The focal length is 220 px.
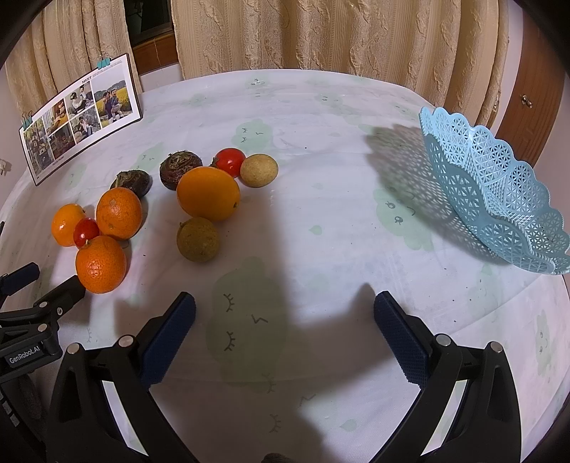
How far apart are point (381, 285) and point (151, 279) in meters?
0.140

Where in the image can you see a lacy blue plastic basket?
(498, 199)

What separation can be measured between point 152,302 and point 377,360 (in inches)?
5.09

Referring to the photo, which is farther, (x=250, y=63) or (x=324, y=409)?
(x=250, y=63)

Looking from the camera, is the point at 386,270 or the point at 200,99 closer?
the point at 386,270

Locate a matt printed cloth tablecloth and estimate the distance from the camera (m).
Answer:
(320, 256), 0.127 m

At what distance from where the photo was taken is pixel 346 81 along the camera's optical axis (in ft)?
1.123

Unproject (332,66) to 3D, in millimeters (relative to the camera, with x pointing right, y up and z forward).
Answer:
(153, 515, 518)

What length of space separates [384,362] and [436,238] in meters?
0.097

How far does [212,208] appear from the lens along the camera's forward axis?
0.428 ft

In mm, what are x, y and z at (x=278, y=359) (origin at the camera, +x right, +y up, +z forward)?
(-2, -61, 94)

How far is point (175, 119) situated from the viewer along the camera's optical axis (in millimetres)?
259

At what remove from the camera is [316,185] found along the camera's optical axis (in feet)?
0.538

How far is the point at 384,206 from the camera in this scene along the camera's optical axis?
151 mm

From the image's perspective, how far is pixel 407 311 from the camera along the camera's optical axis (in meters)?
0.104

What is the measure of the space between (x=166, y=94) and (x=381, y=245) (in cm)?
44.7

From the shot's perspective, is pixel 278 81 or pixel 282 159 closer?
pixel 282 159

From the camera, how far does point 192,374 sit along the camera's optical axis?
3.45 inches

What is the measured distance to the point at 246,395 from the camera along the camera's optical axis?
0.083 m
